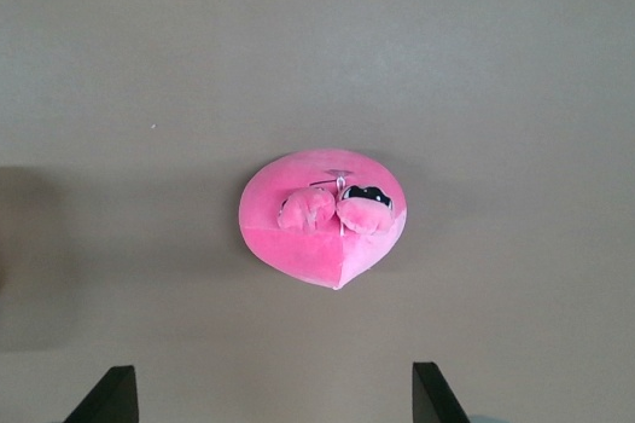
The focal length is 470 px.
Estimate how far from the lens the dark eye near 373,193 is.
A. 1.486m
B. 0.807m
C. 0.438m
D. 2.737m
C
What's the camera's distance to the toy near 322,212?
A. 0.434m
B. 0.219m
A
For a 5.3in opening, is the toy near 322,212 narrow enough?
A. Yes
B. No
B
